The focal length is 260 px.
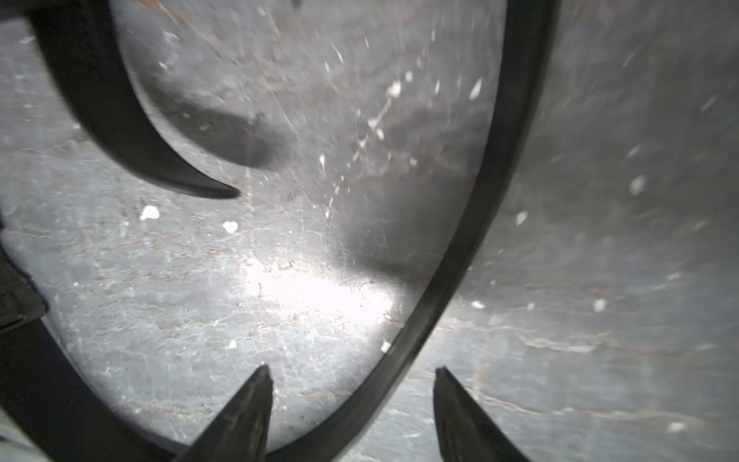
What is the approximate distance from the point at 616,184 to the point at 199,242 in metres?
0.218

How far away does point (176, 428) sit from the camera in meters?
0.184

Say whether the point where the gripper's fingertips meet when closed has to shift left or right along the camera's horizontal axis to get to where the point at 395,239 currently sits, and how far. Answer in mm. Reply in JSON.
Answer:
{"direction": "right", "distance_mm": 19}

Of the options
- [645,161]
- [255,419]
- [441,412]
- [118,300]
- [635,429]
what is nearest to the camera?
[255,419]

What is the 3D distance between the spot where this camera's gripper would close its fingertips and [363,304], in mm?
54

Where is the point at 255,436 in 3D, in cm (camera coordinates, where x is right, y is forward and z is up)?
(-2.5, 6.4, -4.7)

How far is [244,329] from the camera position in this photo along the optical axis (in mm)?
161

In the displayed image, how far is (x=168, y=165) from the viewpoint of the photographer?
0.139 m

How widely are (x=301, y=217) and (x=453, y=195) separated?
0.081 m

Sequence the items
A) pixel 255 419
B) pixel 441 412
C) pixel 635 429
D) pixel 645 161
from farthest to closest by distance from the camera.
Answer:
pixel 635 429 > pixel 645 161 > pixel 441 412 > pixel 255 419

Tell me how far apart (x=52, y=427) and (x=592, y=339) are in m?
0.328

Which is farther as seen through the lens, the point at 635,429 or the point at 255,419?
the point at 635,429

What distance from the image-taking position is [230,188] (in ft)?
0.473

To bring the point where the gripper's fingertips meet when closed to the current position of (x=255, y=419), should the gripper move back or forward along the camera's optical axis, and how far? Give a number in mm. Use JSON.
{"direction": "back", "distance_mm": 27}

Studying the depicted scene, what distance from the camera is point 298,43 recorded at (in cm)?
12.5

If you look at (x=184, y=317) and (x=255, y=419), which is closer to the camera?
(x=255, y=419)

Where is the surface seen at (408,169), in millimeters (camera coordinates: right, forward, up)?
(26, 131, 29)

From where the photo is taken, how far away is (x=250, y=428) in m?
0.065

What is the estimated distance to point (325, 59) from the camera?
12.5 cm

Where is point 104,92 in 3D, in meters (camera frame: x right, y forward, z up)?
(-0.129, 0.132, 0.066)

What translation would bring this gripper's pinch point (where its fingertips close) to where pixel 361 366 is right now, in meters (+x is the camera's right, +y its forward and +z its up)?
(0.002, 0.061, -0.025)

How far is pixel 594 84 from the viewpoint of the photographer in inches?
4.49

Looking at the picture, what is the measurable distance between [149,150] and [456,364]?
20.1 centimetres

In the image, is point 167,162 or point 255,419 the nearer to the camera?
point 255,419

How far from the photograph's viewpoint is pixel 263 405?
0.073 metres

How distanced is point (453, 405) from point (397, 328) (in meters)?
0.070

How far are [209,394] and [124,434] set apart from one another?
0.078 m
